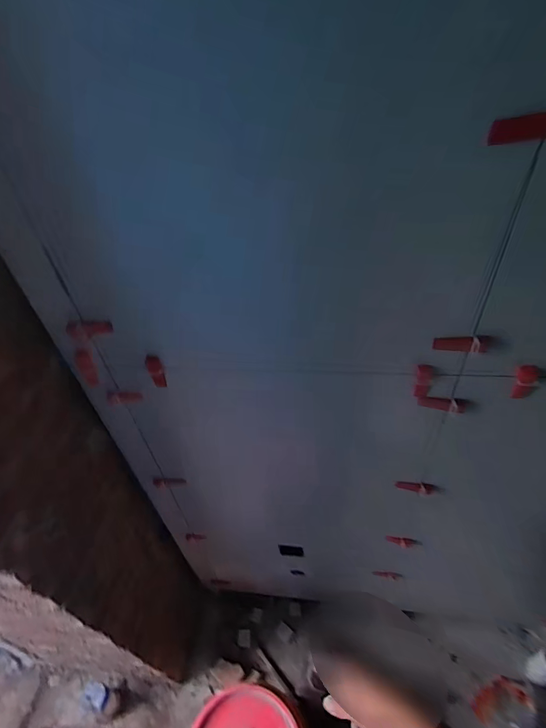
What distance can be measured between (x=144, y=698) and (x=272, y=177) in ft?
5.451

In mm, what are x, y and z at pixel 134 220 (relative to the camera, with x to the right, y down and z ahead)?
(-305, -316, 791)

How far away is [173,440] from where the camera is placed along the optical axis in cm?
89.5

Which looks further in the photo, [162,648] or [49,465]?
[162,648]

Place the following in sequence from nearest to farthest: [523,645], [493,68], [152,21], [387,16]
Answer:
1. [493,68]
2. [387,16]
3. [152,21]
4. [523,645]

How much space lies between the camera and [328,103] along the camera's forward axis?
0.649m

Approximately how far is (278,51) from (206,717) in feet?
5.042

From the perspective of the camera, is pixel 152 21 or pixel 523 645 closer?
pixel 152 21

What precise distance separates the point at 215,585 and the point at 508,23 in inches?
67.32

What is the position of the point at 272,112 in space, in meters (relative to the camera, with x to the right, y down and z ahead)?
(0.000, -0.488, 0.698)

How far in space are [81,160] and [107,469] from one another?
659 mm

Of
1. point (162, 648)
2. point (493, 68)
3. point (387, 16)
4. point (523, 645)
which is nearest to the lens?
point (493, 68)

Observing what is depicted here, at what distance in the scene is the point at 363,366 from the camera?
25.10 inches

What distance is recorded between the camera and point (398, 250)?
55.7cm

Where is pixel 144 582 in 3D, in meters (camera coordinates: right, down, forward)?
(-0.362, 0.617, 1.018)

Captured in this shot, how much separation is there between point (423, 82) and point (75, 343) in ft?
2.264

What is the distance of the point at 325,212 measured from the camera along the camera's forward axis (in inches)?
26.51

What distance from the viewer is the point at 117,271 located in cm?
81.4

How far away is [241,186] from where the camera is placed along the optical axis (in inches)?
29.70

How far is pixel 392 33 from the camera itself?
0.566 meters

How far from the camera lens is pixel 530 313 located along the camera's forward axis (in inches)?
26.00

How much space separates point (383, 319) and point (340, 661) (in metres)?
1.332

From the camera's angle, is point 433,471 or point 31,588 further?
point 433,471
